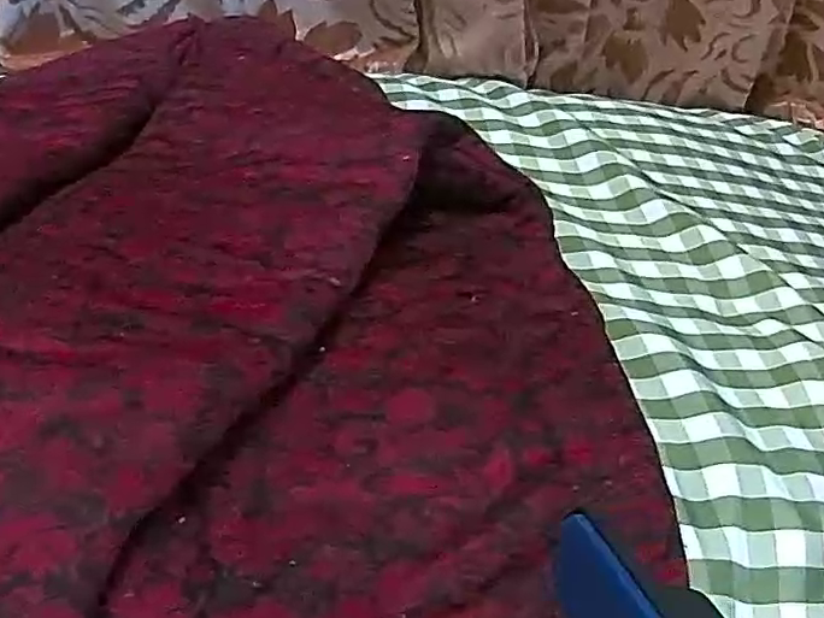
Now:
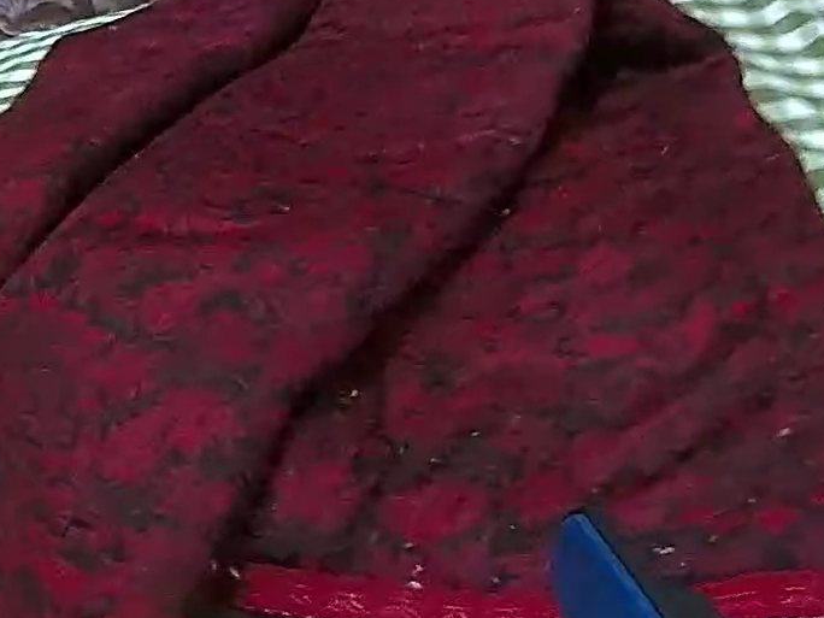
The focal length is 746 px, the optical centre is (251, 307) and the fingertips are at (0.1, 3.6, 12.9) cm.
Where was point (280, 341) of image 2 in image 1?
[118, 470]
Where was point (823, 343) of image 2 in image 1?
[613, 486]
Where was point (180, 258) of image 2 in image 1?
[19, 376]
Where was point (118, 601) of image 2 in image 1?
out of view
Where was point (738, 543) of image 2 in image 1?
out of view
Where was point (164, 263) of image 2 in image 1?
[4, 379]
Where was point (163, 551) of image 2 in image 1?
out of view
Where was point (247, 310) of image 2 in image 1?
[87, 436]
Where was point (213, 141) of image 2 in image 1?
[50, 253]
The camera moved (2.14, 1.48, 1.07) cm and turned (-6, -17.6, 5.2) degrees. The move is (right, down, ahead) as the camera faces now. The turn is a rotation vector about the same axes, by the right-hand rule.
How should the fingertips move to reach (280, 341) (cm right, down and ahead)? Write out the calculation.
Match in image 1: (118, 470)
Lens distortion: small
Corrected for the turn = (118, 470) rotated by (6, 17.6, -5.2) degrees = (361, 389)
Shift in x = 361 - 280 = 81 px
Pixels from centre = 361 - 251 = 110 px
Depth = (focal length × move right - pixels from centre × move ahead) / shift = (746 × 2.14 - 110 × 1.07) / 81 = (1596.44 - 117.7) / 81 = 1478.74 / 81 = 18.3 cm
Right of the camera = (x - centre x) × depth / focal length = (280 - 251) × 18.3 / 746 = 0.7 cm
Down from the camera = (y - centre y) × depth / focal length = (341 - 307) × 18.3 / 746 = 0.8 cm
Offset = (right, down, depth) - fingertips = (0.7, 0.8, 18.3) - (0.1, 3.6, 12.9) = (0.6, -2.8, 5.4) cm
Is that point where the fingertips would close? no
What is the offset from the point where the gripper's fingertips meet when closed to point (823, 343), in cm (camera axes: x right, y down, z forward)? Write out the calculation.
Match in image 1: (613, 486)
Lens distortion: too large to triangulate
Estimated depth ≈ 16.2 cm
Right of the camera ≈ 15.9 cm
Down from the camera ≈ 1.0 cm
Offset = (right, down, depth) - fingertips = (15.9, 1.0, 16.2) - (0.1, 3.6, 12.9) = (15.8, -2.6, 3.3) cm
Is that point where the fingertips would close? no
